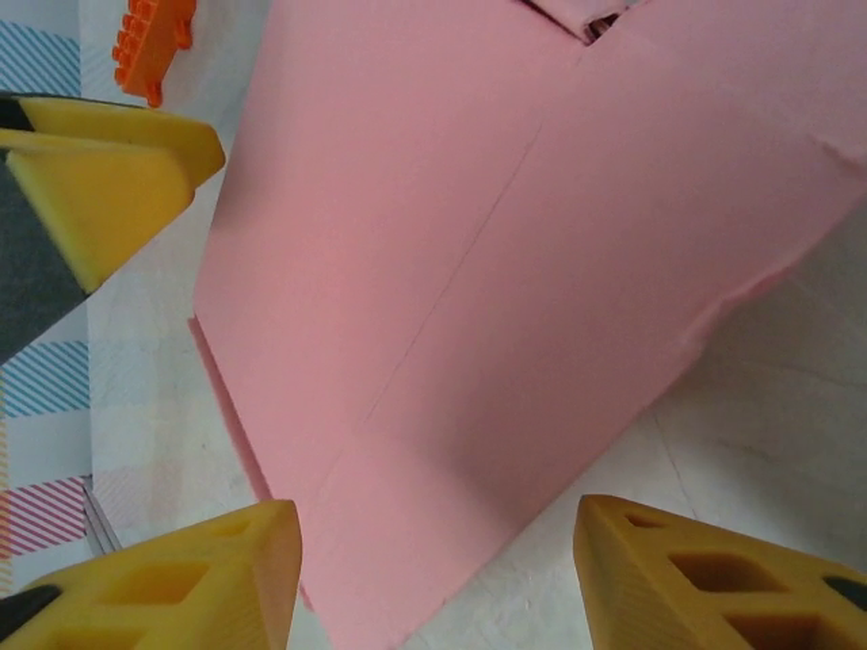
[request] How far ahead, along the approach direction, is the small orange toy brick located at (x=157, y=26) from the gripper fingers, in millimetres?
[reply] About 285 mm.
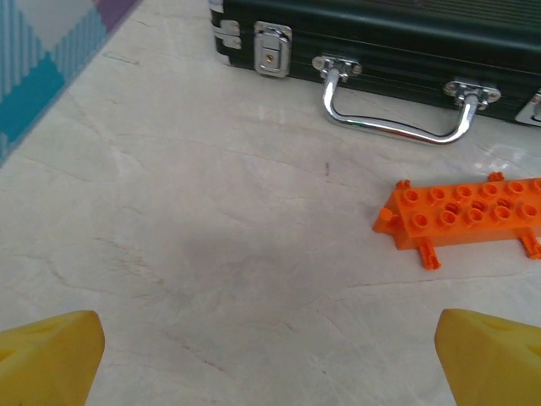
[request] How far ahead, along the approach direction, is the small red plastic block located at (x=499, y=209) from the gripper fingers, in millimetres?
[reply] About 101 mm.
